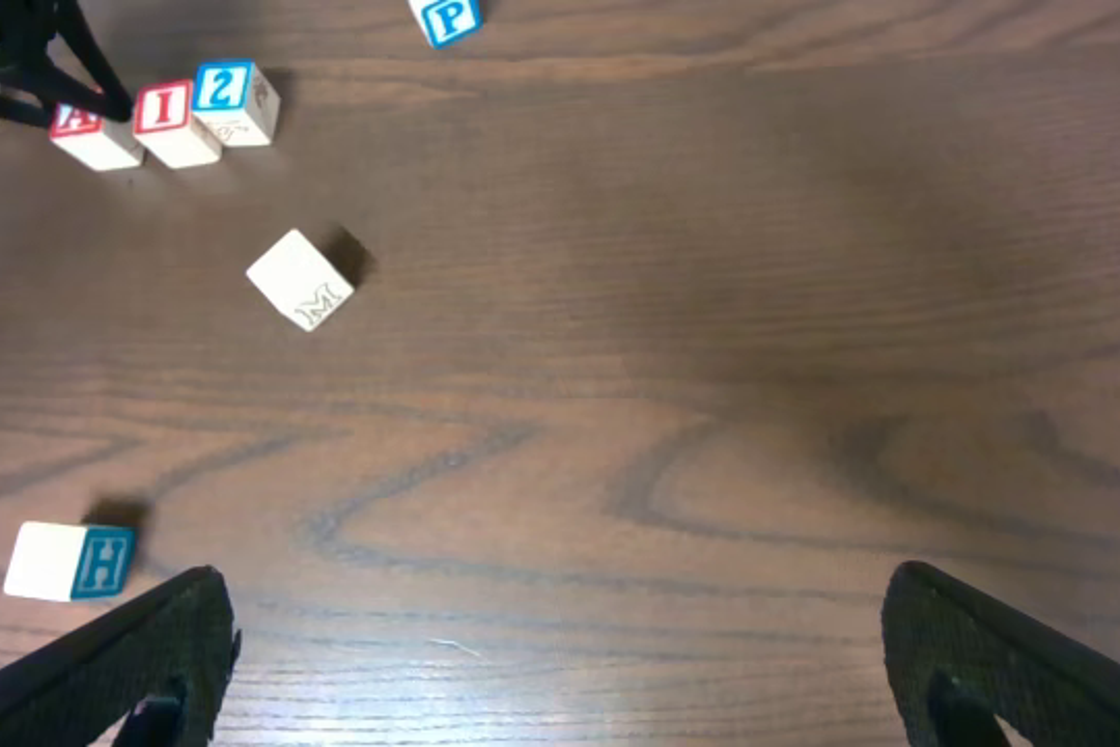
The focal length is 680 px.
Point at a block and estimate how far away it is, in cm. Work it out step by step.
Position in the image: (71, 559)
Edges: (67, 599), (72, 525)
Apparent size = √((72 - 67)² + (599 - 525)²) = 74 px
Physical size ≈ 3.1 cm
Distance = focal length · physical size / apparent size = 680 · 3.1 / 74 = 28.5 cm
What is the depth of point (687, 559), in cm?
28.1
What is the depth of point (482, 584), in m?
0.29
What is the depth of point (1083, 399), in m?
0.28
